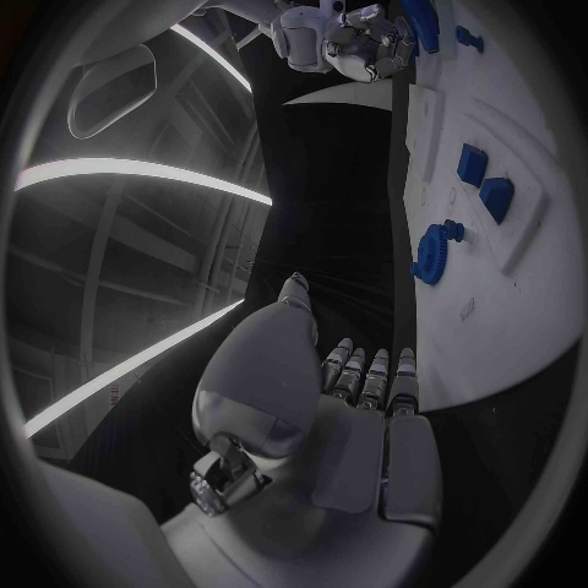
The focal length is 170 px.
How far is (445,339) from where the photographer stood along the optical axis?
11.0 cm

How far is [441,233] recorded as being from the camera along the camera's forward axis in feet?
0.399

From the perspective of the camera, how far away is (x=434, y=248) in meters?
0.130
